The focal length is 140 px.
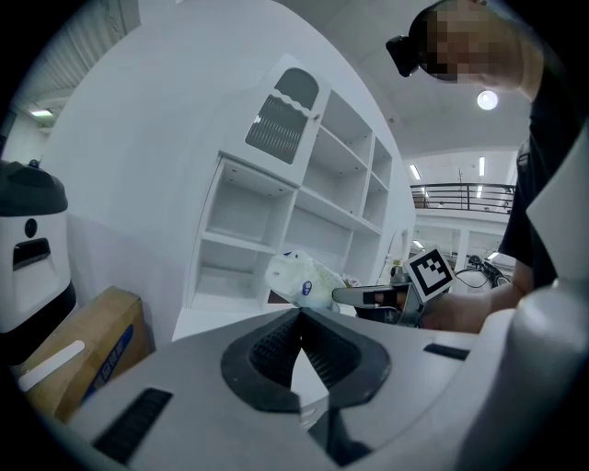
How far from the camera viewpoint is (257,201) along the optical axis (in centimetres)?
66.5

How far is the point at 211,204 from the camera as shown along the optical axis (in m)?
0.390

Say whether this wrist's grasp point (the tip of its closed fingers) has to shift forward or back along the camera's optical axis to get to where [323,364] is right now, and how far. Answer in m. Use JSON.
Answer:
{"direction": "back", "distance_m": 0.038}

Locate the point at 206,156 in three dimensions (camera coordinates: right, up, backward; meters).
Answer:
(-0.325, 0.292, -0.410)

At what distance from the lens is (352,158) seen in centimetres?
66.8

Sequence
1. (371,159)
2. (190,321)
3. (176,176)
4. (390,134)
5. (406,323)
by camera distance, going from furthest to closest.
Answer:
(390,134) → (371,159) → (176,176) → (190,321) → (406,323)

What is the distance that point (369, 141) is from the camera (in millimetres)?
731

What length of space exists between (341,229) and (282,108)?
0.830 m

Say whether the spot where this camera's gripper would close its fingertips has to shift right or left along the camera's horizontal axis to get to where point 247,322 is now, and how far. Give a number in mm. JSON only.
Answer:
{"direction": "left", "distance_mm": 40}

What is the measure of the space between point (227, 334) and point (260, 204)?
0.665 metres

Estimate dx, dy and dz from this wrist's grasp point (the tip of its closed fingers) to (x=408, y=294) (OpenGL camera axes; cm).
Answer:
(14.4, -2.5, -4.1)

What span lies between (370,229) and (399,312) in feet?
2.399

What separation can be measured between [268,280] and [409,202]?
239.1cm

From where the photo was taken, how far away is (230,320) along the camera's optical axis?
389 mm

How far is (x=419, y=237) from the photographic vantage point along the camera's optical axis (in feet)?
13.800

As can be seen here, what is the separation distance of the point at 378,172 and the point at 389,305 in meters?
1.084

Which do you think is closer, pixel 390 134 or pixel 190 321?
pixel 190 321

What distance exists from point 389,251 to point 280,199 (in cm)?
149.1

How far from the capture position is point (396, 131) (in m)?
3.502

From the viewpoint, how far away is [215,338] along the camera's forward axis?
58mm

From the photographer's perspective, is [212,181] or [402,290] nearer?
[402,290]

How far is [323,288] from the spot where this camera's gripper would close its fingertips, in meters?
0.122

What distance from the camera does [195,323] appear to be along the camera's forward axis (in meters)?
0.312

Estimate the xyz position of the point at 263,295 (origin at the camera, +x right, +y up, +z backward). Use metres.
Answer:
(-0.128, -0.230, -0.511)

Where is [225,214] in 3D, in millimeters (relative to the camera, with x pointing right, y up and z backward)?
(-327, 104, -601)

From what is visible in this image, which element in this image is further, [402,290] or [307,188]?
[307,188]

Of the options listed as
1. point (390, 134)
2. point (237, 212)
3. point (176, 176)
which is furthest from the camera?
point (390, 134)
